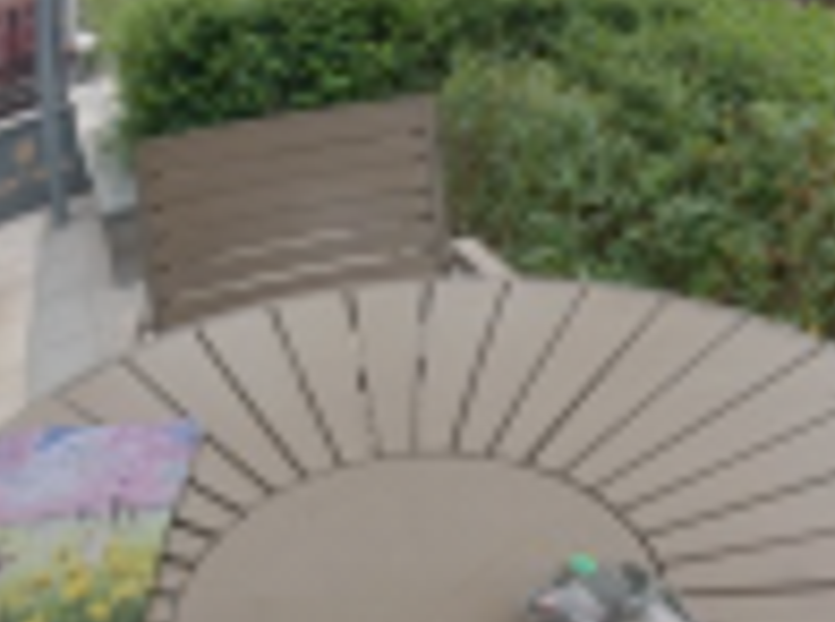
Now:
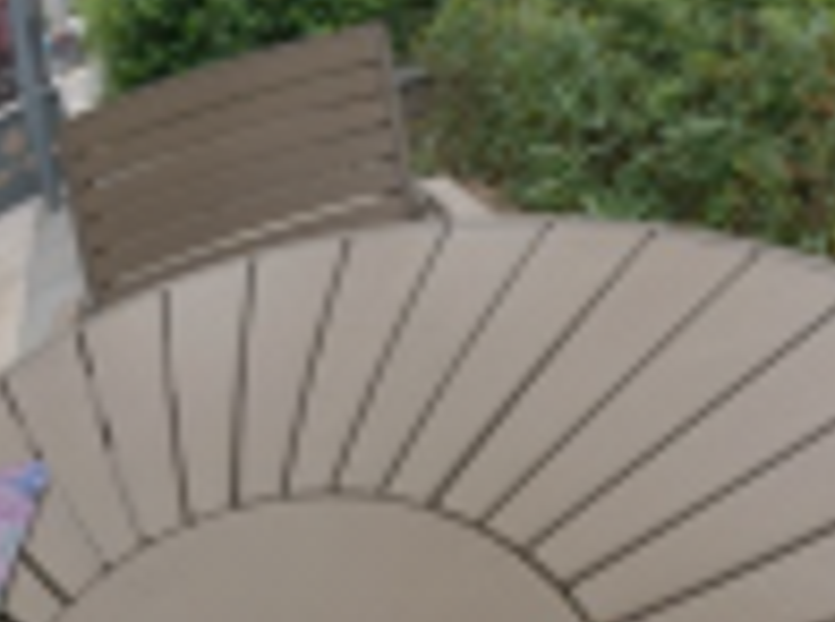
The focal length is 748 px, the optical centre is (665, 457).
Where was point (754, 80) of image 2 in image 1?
[742, 167]
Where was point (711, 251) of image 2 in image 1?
[709, 314]
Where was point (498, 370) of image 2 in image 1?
[562, 385]
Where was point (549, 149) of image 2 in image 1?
[548, 218]
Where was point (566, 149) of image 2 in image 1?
[564, 219]
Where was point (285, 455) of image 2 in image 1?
[411, 427]
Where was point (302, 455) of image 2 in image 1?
[424, 428]
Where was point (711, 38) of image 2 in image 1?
[705, 123]
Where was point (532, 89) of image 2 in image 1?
[535, 161]
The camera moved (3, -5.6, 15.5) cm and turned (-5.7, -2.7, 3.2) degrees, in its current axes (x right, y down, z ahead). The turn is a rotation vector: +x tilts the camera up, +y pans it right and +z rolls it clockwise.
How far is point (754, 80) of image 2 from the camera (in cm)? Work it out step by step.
In image 1: (742, 167)
Lens distortion: too large to triangulate
Depth ~ 192.3 cm
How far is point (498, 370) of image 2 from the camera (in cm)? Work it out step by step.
In image 1: (562, 385)
Lens distortion: small
With the camera's turn undone = (562, 385) rotated by (5.7, 2.7, -3.2) degrees = (591, 315)
Disparity in x = 591 - 498 = 93 px
Pixels from centre = 591 - 665 = -74 px
Depth = (focal length * move right - pixels from centre * move ahead) / disparity = (748 * 3 - (-74) * 15.5) / 93 = (2244 - (-1147)) / 93 = 3391 / 93 = 36.5 cm
